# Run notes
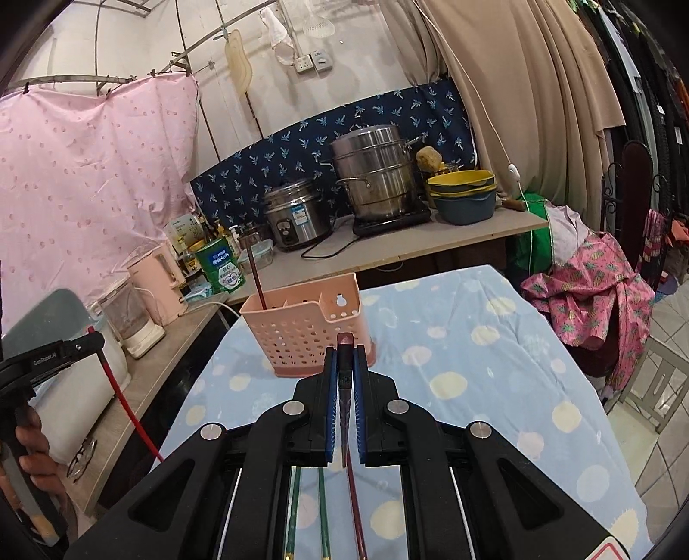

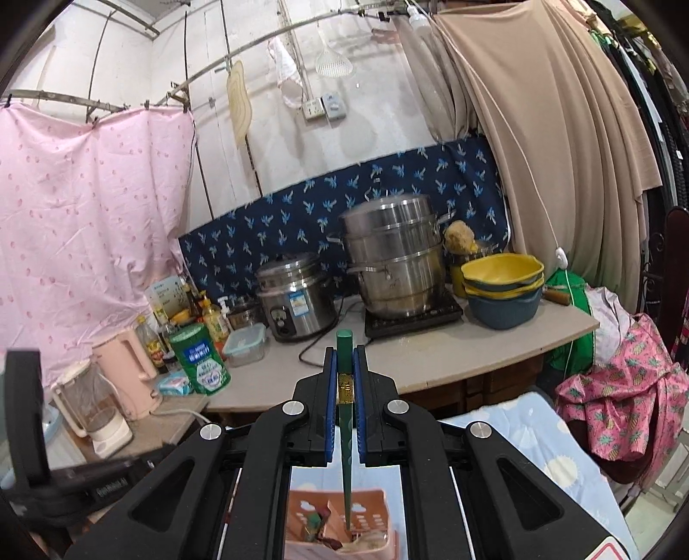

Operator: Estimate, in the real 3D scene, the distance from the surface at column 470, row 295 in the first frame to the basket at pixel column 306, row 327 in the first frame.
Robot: Just about 33.4cm.
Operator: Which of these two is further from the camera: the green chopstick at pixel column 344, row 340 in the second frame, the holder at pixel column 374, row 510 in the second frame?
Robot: The holder is the farther one.
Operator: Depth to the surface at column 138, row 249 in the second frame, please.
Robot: Looks like 85.5cm.
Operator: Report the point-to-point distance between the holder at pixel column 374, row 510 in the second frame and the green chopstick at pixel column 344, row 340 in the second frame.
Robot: Estimated: 22.9cm.
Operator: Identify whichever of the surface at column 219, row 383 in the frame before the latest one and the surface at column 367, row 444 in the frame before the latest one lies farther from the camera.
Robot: Looks like the surface at column 219, row 383 in the frame before the latest one.
